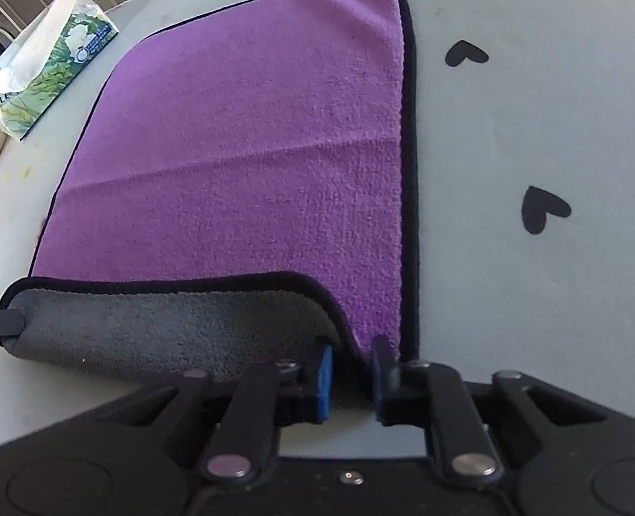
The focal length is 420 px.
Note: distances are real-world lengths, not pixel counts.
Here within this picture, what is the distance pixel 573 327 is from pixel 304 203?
14.1 cm

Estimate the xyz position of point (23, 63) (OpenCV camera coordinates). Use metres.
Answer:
(-0.351, -0.219, 0.358)

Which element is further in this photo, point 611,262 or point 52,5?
point 52,5

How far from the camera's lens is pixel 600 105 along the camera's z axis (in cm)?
17.8

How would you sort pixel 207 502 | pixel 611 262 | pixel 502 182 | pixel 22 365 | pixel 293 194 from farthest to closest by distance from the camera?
1. pixel 22 365
2. pixel 293 194
3. pixel 502 182
4. pixel 611 262
5. pixel 207 502

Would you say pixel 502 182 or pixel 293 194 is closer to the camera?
pixel 502 182

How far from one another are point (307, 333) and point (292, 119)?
141 mm

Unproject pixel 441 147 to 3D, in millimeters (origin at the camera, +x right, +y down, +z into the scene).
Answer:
(63, -56, 201)

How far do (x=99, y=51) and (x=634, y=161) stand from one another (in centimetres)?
52.3

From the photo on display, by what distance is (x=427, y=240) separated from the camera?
0.607ft

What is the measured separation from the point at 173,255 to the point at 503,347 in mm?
177

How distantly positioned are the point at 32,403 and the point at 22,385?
21 millimetres

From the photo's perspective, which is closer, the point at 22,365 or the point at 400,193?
the point at 400,193

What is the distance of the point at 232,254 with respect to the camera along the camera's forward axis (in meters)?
0.214

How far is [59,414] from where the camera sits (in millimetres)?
221

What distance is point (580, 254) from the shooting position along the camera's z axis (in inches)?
6.17

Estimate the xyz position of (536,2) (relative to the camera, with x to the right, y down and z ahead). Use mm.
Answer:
(150, -179, 221)

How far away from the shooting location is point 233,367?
0.506 feet

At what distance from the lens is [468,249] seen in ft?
0.579

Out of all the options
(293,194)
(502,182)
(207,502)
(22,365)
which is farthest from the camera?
(22,365)

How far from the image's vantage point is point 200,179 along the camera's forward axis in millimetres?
243

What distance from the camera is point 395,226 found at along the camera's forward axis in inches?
7.46

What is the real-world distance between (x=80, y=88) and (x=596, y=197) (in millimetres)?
477
